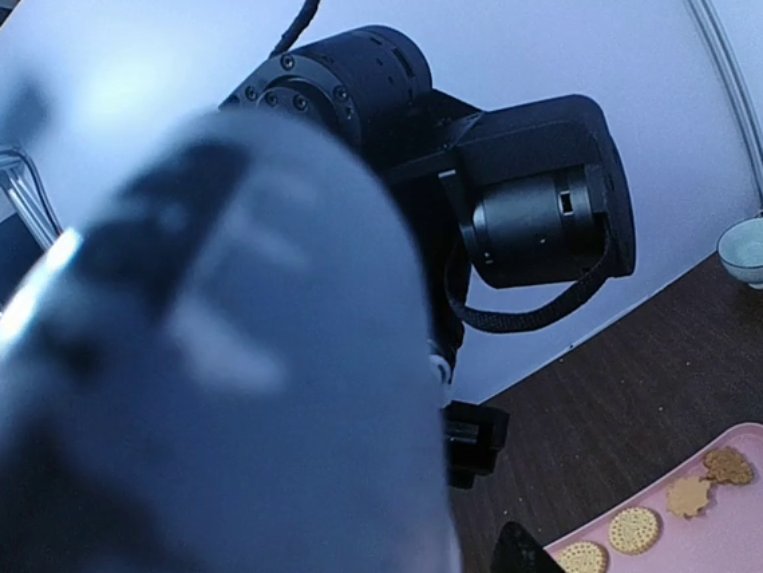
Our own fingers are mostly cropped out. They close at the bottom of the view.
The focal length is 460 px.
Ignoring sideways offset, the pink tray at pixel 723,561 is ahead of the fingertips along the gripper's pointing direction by 8.6 centimeters.
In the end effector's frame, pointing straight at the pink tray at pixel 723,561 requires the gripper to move down.
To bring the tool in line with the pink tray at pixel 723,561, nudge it right.
